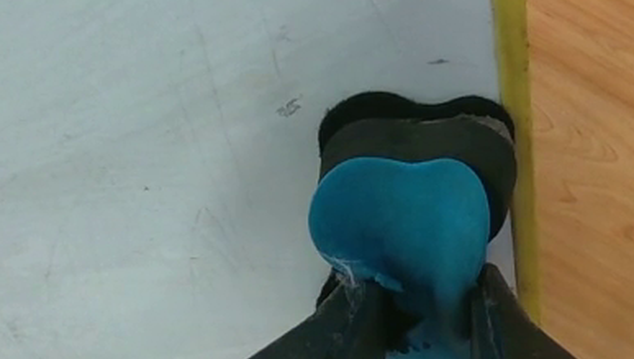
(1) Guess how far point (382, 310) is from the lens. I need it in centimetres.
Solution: Point (382, 310) sits about 12.8 centimetres away.
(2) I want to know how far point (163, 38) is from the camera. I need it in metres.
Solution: About 0.120 metres from the camera.
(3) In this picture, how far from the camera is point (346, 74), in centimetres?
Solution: I'd estimate 12.2 centimetres.
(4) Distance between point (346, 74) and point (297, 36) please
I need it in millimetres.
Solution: Close to 11 millimetres.
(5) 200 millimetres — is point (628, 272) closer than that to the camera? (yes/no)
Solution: No
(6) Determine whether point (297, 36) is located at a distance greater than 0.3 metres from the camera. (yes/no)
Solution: No
